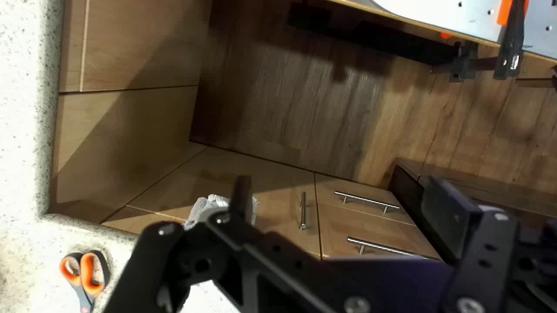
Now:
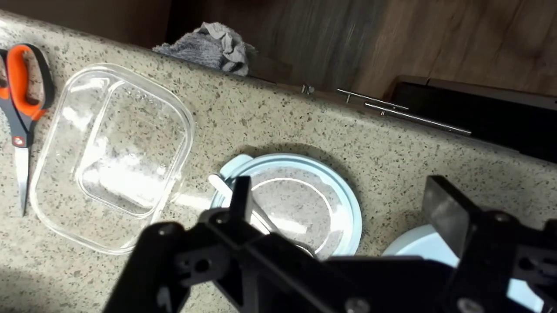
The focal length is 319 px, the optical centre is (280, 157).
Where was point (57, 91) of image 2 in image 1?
[112, 276]
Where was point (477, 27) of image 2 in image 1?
[468, 115]
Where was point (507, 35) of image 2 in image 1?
[498, 121]
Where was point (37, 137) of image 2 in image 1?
[96, 304]
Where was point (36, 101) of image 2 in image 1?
[98, 283]
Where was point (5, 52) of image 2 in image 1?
[80, 255]
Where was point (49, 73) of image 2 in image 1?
[107, 265]
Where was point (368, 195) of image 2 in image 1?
out of view
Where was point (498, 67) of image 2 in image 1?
[492, 149]
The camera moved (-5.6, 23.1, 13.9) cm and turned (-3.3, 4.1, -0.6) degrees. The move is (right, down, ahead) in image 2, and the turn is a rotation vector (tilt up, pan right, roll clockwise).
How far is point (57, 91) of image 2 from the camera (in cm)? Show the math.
Match in image 1: (112, 276)
Lens distortion: small
Corrected for the turn = (112, 276) rotated by (3.3, -4.1, 0.6) degrees = (84, 258)
Shift in y = 258 - 91 = 167 px
Pixels from centre = 258 - 157 = 101 px
Depth = (focal length · move down - pixels from centre · move ahead) / shift = (319 · 23.1 - 101 · 13.9) / 167 = (7368.9 - 1403.9) / 167 = 5965 / 167 = 35.7 cm
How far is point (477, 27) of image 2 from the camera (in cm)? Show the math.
Match in image 1: (468, 115)
Lens distortion: small
Corrected for the turn = (468, 115) rotated by (3.3, -4.1, 0.6) degrees = (440, 100)
Shift in y = 100 - 27 = 73 px
Pixels from centre = 100 - 157 = -57 px
Depth = (focal length · move down - pixels from centre · move ahead) / shift = (319 · 23.1 - (-57) · 13.9) / 73 = (7368.9 - (-792.3)) / 73 = 8161.2 / 73 = 111.8 cm
